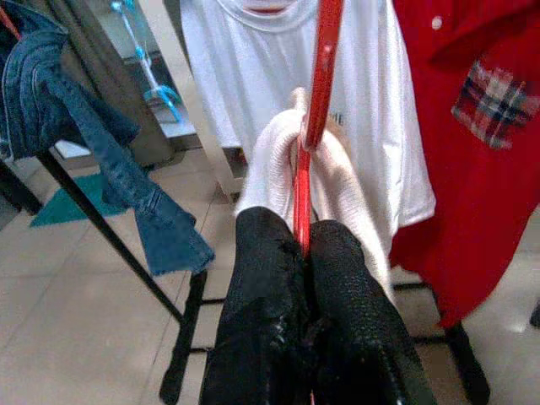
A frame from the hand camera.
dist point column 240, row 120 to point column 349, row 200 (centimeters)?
It comes to 48.5 cm.

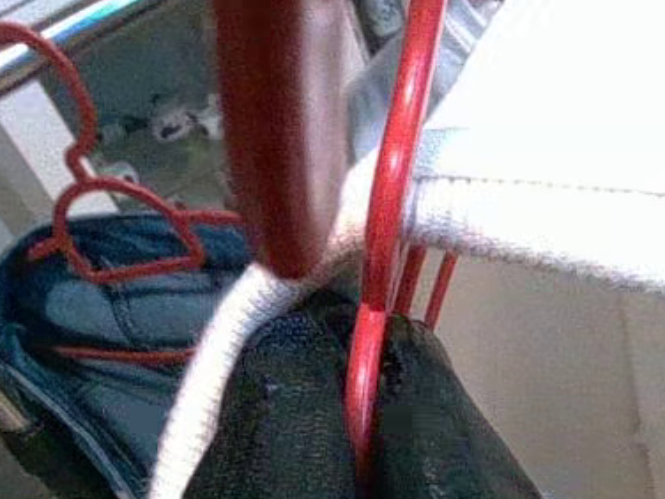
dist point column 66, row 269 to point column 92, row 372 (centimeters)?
It comes to 7.7 cm.

